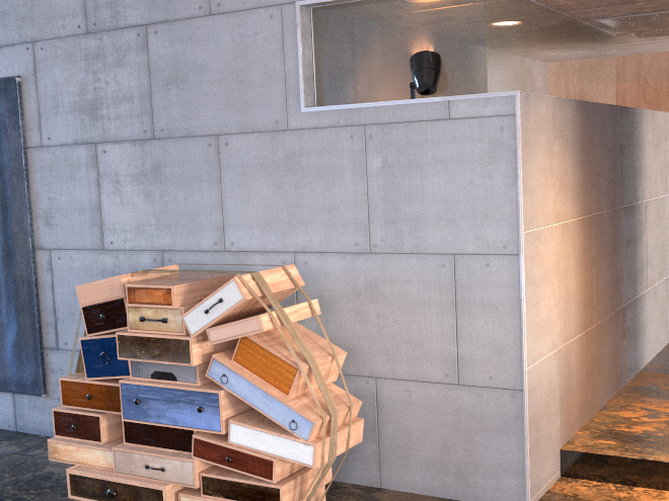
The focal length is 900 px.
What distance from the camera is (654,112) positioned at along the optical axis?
703cm

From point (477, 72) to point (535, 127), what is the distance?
0.41 meters

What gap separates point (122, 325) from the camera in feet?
16.4

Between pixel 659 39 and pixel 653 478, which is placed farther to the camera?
pixel 659 39

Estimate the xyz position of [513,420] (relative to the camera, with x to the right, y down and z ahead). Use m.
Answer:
(0.92, 0.87, 4.56)

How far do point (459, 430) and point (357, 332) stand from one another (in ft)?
2.57

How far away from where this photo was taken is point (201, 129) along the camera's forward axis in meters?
5.43

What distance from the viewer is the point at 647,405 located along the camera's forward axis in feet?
19.0

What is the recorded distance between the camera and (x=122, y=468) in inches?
197

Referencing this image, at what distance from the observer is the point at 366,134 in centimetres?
484

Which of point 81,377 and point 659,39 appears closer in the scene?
point 81,377

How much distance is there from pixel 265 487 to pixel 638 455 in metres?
2.03

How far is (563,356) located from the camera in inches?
199

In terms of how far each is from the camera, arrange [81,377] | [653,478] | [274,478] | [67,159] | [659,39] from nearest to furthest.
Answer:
1. [274,478]
2. [653,478]
3. [81,377]
4. [67,159]
5. [659,39]

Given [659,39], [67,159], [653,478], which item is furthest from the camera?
[659,39]

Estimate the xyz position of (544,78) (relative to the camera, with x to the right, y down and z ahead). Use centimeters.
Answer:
(126, -103, 533)

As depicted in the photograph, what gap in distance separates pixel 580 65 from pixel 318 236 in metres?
2.27

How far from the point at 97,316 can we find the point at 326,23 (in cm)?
207

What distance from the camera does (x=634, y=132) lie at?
6449 millimetres

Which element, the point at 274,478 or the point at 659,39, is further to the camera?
the point at 659,39

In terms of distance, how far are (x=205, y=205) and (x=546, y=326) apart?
215 cm

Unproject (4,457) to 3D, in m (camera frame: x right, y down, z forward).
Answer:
(-2.16, 1.37, 6.00)

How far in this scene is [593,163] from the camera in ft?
18.2
